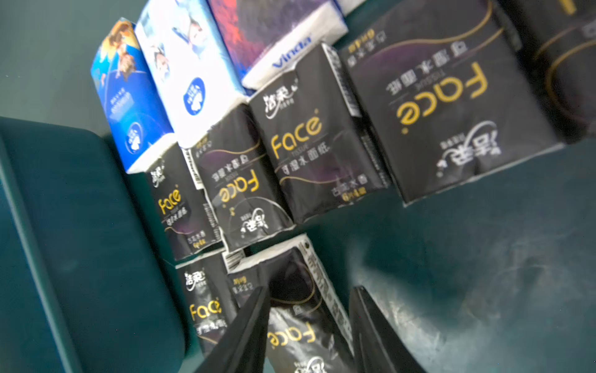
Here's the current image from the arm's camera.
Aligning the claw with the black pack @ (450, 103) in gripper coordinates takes 0.05 m to the right and 0.08 m up.
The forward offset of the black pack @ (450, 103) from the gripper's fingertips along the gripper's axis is 0.01 m.
